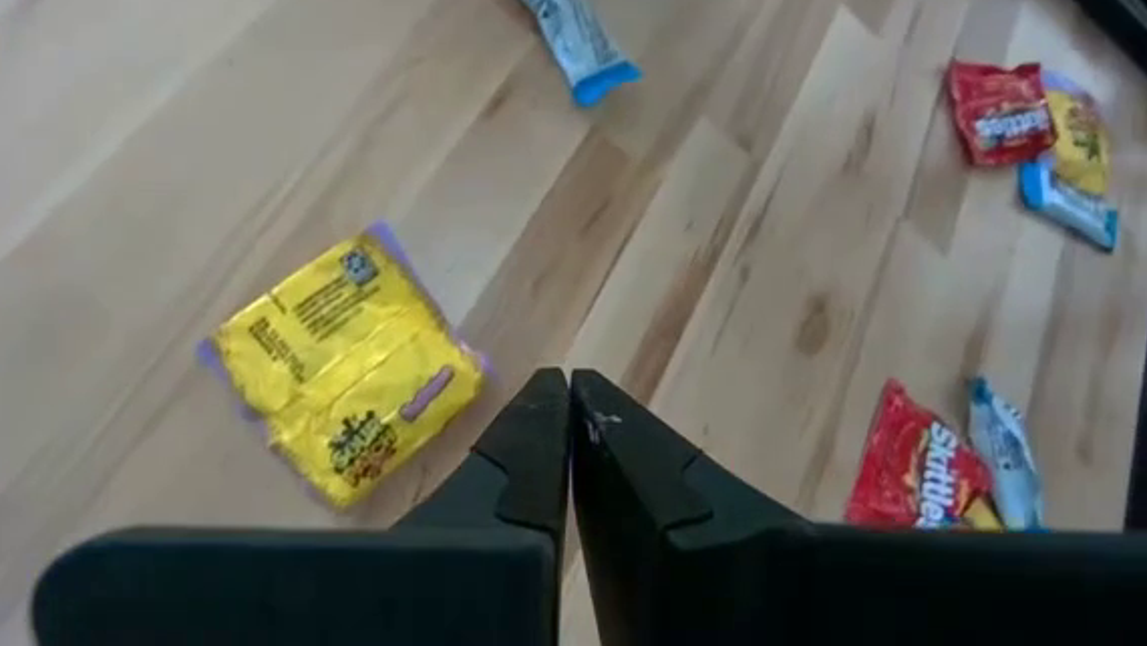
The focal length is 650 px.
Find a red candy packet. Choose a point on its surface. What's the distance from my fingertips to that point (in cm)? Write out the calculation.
Where the fingertips would meet: at (573, 403), depth ≈ 11.0 cm
Red candy packet: at (999, 95), depth ≈ 41.8 cm
Forward = object depth - fingertip depth = 41.8 - 11.0 = 30.8 cm
Right of the fingertips ≈ 30.5 cm
Down from the fingertips ≈ -14.5 cm
Straight-line distance = sqrt(forward^2 + right^2 + down^2) = sqrt(30.8^2 + 30.5^2 + (-14.5)^2) = 45.7 cm
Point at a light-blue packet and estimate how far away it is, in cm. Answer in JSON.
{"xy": [596, 65], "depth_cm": 29.6}
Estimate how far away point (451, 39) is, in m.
0.28
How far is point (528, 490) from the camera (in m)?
0.07
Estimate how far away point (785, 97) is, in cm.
35.7
